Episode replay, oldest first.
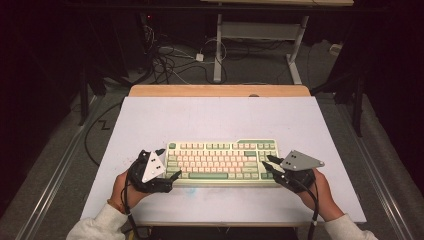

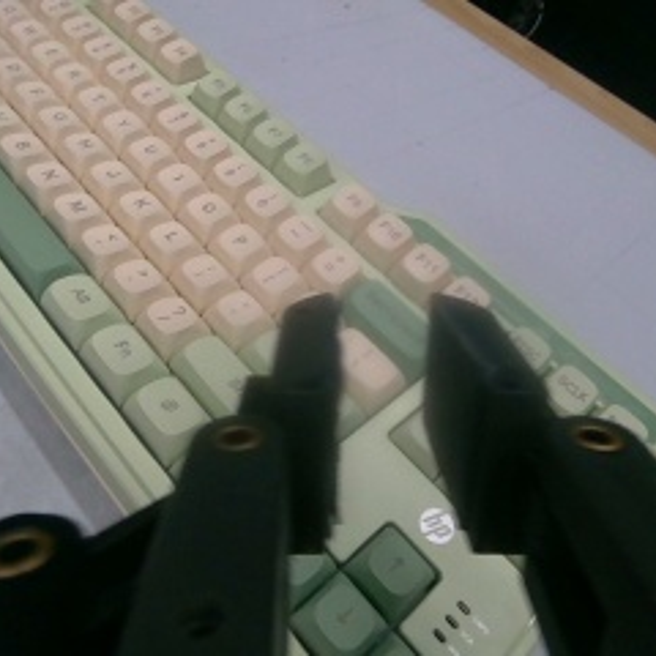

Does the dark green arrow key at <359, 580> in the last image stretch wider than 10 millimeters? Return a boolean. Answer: True
